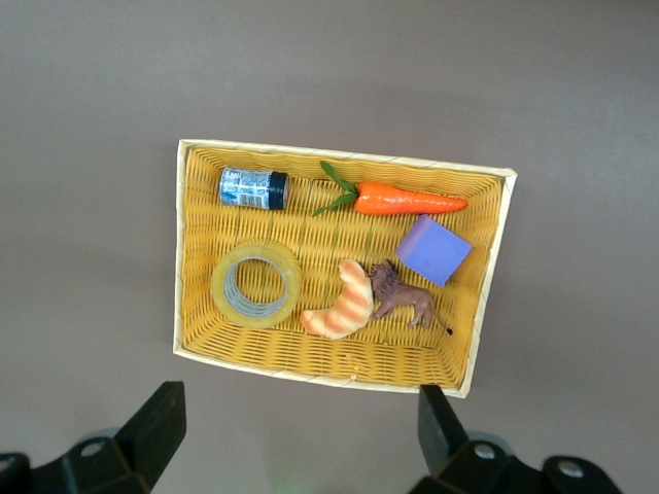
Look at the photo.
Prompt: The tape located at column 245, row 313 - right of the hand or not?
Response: No

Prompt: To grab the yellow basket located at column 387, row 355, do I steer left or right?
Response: Right

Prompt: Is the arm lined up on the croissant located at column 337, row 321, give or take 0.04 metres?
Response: No

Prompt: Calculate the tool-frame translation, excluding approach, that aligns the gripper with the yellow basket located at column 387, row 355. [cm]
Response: Right by 9 centimetres; down by 13 centimetres

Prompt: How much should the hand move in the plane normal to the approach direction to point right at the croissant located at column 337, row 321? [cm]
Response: Right by 2 centimetres; down by 8 centimetres

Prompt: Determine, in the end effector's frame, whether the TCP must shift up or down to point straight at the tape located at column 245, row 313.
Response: Down

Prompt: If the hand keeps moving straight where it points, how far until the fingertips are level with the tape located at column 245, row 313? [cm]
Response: 35 centimetres

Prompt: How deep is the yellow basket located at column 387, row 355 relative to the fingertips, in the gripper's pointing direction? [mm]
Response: 370 millimetres

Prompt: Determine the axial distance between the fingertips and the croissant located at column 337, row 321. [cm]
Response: 35 centimetres

